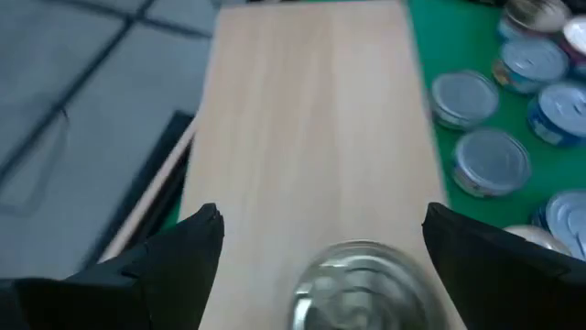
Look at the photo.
Prompt: I need the approach-axis distance from the fingertips to the blue-label can near [556, 117]. Reply in plain English.
Response: 272 millimetres in the pointing direction.

Prompt: Figure out whether the blue-label can near [556, 117] lies left or right of the hand. Reply in plain English.
Response: Right for the blue-label can near [556, 117].

